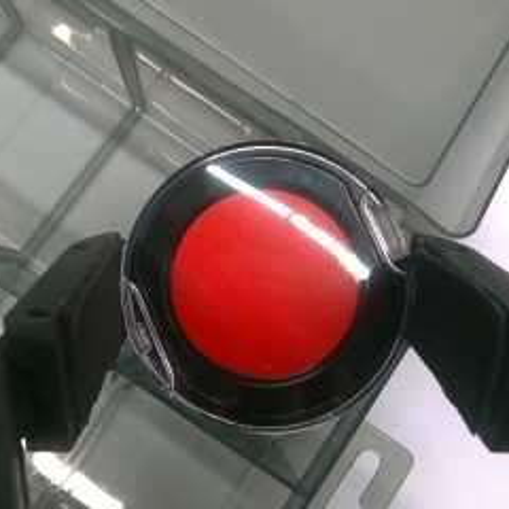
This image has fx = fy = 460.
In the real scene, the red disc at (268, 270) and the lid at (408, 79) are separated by 11 centimetres, point to point.
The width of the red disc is 4 centimetres.
